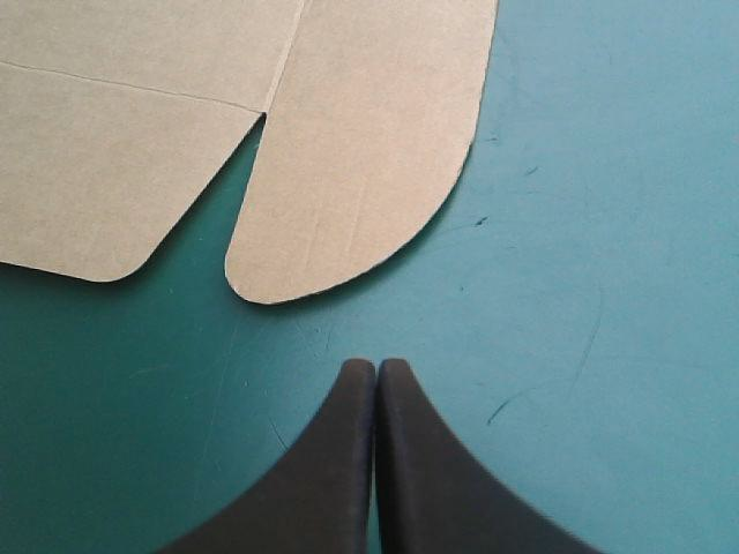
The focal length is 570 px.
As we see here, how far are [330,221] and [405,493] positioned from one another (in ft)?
0.547

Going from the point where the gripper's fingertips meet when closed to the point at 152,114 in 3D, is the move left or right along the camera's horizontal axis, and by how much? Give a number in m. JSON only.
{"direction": "left", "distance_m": 0.096}

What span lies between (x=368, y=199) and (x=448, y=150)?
1.57 inches

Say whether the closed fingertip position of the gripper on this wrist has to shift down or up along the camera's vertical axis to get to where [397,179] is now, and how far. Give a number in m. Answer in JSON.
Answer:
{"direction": "up", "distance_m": 0.062}

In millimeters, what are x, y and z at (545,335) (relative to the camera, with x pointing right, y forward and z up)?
(64, 208, -31)

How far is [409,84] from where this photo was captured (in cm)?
25.8

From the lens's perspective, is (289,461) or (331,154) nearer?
(289,461)

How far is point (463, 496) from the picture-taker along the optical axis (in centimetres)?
7.1

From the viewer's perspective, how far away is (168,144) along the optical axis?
0.246 m

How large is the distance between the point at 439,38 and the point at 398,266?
11.6 centimetres

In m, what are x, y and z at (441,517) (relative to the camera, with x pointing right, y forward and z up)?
(0.008, 0.066, -0.031)

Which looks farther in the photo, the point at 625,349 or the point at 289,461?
the point at 625,349

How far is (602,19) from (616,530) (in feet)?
0.693

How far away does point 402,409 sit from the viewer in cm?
9.5

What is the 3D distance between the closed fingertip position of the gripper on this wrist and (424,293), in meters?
0.097

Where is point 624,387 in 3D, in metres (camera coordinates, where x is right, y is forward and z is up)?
(0.089, 0.200, -0.048)

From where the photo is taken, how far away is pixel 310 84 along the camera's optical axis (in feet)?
0.852

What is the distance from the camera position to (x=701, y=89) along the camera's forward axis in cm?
24.5

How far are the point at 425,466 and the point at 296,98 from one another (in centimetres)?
20.7

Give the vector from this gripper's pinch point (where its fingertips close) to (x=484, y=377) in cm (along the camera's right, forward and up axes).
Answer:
(4.0, 8.2, -1.4)

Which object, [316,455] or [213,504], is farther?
[213,504]

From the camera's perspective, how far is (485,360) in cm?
20.7

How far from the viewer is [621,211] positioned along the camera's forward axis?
0.226 meters

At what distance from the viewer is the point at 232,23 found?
0.272 m

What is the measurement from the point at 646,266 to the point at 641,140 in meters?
0.055
